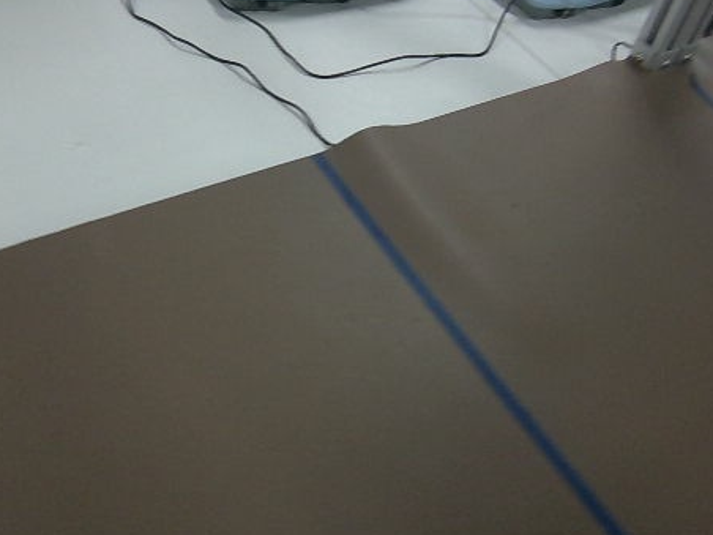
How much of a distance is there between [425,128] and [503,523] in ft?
1.10

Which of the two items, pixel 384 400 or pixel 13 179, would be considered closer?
pixel 384 400

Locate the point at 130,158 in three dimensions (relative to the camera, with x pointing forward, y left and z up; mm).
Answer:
(711, 222, 107)

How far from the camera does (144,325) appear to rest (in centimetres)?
47.7

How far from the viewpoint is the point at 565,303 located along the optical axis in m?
0.53

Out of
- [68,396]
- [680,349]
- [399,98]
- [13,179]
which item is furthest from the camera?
[399,98]

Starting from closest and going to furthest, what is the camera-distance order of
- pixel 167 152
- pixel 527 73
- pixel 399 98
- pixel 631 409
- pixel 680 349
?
1. pixel 631 409
2. pixel 680 349
3. pixel 167 152
4. pixel 399 98
5. pixel 527 73

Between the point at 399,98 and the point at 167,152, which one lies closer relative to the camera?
the point at 167,152

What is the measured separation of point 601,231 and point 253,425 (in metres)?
0.32

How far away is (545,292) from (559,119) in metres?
0.21

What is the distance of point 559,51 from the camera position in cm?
92.3

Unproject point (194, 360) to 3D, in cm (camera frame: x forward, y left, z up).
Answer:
(46.6, 10.2, -5.9)

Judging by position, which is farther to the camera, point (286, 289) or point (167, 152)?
point (167, 152)

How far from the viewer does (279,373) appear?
468 millimetres

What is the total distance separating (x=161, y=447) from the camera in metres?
0.43

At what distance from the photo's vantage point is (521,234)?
56.9cm

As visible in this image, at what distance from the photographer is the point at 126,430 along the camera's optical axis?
43.3 cm

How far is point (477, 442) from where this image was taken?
1.496 feet

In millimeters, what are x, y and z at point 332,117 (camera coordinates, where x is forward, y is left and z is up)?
(790, 27, 163)

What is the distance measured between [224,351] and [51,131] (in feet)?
1.25

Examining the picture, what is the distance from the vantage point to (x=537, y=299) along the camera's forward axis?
0.53 metres

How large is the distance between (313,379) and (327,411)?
0.077ft

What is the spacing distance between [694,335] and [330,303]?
26.1 cm
